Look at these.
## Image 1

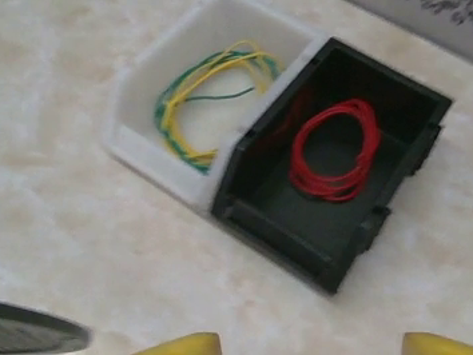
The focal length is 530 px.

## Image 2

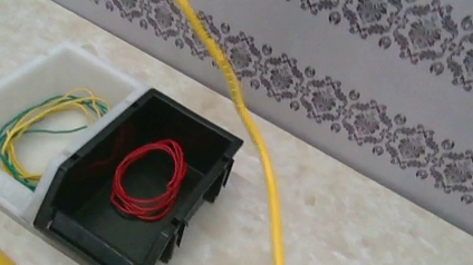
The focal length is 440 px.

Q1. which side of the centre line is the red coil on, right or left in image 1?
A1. right

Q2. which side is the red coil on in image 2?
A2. left

